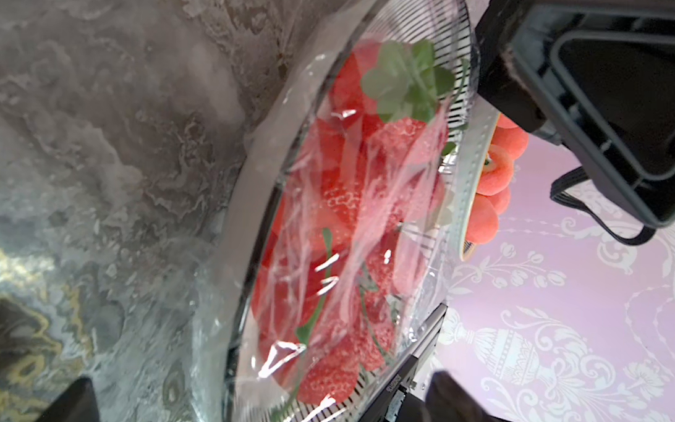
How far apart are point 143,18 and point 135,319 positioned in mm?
81

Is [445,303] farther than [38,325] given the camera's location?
Yes

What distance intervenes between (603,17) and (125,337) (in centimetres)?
16.2

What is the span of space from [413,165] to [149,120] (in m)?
0.110

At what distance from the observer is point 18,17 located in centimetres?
6.6

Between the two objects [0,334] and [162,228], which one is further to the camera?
[162,228]

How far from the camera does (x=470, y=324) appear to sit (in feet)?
2.686

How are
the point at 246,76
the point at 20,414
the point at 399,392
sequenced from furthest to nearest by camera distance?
the point at 399,392 > the point at 246,76 > the point at 20,414

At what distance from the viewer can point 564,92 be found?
13.9cm

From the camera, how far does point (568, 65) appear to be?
147 millimetres

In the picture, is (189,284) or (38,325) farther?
(189,284)

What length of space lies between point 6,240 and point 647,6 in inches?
6.67

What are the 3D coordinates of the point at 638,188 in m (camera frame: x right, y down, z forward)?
(0.092, -0.008, 0.151)

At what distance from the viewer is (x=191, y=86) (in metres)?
0.109

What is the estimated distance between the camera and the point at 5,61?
67mm

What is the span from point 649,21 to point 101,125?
5.91 inches

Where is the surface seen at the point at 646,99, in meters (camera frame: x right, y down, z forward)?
(0.096, -0.035, 0.150)

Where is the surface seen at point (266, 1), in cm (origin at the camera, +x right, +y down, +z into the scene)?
(-2.3, -6.3, 12.5)

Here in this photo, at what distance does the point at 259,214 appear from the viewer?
92 mm

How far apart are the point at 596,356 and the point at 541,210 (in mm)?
218

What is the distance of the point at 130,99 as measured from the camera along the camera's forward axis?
0.093 metres

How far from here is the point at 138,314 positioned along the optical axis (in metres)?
0.120

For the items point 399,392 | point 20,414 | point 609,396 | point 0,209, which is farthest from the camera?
point 609,396
